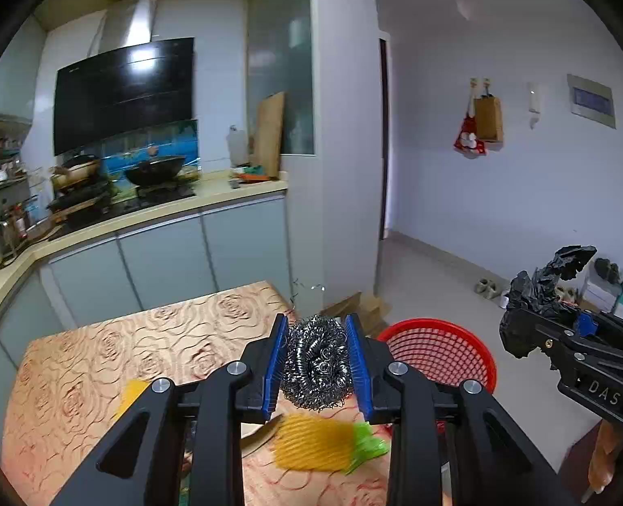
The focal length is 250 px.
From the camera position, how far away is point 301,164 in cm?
92.9

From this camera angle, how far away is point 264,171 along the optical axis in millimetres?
1093

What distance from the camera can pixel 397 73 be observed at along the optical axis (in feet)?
5.779

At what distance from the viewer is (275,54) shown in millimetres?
894

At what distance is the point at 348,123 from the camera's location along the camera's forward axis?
82.0 cm

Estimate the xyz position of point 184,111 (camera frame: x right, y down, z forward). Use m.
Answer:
(-0.682, -0.763, 1.059)

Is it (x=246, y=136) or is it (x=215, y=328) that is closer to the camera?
(x=215, y=328)

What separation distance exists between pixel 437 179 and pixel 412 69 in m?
1.040

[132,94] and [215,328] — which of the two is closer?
[215,328]

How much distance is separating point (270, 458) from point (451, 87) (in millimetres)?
2246

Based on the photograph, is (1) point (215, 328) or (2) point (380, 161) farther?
(2) point (380, 161)

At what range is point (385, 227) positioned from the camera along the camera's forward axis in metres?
2.447

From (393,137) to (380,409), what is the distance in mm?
2425

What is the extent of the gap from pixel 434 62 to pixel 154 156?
211.5 centimetres

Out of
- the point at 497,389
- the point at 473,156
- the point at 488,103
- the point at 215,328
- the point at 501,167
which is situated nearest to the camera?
the point at 215,328

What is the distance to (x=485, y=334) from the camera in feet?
3.767

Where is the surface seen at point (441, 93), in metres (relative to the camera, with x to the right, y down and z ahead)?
(1.034, -1.286, 1.507)

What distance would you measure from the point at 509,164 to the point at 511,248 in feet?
2.002

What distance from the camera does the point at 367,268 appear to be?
1161 millimetres

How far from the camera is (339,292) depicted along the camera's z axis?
111.5 centimetres

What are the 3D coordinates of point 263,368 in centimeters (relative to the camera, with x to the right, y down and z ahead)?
(-1.7, 4.0, 7.8)

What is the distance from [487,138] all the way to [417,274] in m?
1.159

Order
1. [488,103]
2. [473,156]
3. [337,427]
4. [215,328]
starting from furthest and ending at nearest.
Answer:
[473,156] > [488,103] > [215,328] > [337,427]
